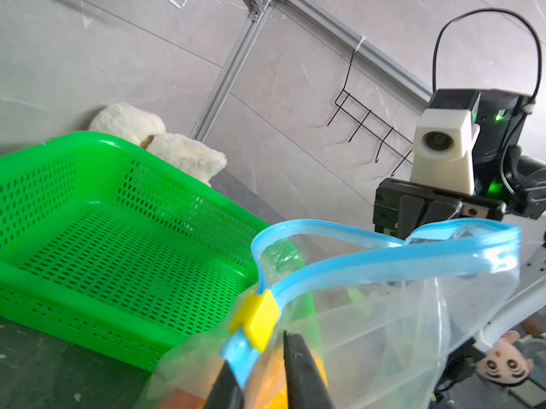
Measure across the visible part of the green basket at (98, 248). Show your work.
True size ≈ 24.4 cm
Opposite edges: (51, 334), (124, 140)
Size in the image = √((124 - 51)² + (334 - 140)²) = 207 px
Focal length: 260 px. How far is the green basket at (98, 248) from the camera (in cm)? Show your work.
Depth = focal length · true size / size in the image = 260 · 24.4 / 207 = 30.6 cm
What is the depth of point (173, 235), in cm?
43.4
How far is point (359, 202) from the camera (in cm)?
79.4
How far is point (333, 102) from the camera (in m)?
0.748
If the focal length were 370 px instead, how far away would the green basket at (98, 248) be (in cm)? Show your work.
Depth = focal length · true size / size in the image = 370 · 24.4 / 207 = 43.6 cm
